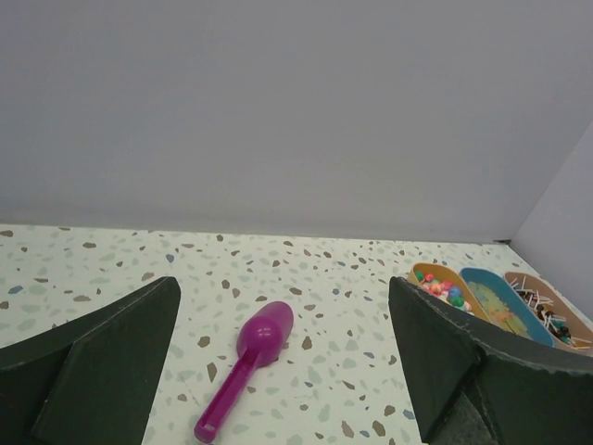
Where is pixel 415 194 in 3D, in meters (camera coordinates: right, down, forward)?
(0.245, -0.068, 0.781)

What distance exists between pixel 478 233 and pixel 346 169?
442mm

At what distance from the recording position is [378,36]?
56.5 centimetres

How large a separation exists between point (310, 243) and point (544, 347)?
63.2 cm

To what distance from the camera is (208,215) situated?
677 millimetres

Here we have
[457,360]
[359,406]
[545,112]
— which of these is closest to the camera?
[457,360]

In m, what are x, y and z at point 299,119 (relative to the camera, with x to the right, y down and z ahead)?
(-0.005, -0.180, 0.613)

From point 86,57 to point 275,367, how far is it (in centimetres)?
48.3

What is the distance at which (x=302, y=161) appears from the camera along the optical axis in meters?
0.663

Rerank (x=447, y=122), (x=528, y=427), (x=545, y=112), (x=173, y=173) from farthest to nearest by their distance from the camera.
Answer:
(x=545, y=112) → (x=447, y=122) → (x=173, y=173) → (x=528, y=427)

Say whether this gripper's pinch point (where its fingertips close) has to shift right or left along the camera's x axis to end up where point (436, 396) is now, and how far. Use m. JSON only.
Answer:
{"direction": "right", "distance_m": 0.045}

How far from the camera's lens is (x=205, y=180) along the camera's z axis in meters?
0.634

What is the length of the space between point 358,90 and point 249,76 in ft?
0.606

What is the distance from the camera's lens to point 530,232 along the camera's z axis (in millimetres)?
920

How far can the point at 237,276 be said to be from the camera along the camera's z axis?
584 millimetres

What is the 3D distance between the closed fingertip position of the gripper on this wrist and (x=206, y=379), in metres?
0.336

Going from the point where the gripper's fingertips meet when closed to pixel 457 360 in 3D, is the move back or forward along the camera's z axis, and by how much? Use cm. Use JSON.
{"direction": "back", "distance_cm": 6.3}

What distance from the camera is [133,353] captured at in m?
0.107

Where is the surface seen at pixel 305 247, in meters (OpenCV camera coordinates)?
(0.005, 0.043, 0.695)

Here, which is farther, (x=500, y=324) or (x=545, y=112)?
(x=545, y=112)

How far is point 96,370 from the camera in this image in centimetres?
8.7

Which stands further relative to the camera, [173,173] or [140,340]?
[173,173]

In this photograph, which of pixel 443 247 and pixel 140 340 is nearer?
pixel 140 340

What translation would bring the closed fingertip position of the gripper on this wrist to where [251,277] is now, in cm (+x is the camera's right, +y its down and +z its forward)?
(-7.5, 6.1, 44.2)

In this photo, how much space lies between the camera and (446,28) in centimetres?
58.4

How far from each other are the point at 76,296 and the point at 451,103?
0.692 meters

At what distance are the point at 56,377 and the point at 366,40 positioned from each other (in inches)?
23.85
